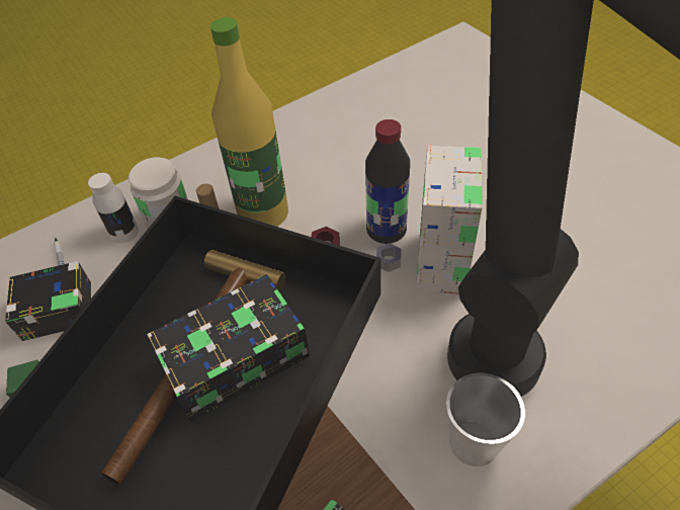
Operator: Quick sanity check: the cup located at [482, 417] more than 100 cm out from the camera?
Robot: no
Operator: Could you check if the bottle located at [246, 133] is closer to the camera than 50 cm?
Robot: no
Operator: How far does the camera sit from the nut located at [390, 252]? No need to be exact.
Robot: about 82 cm
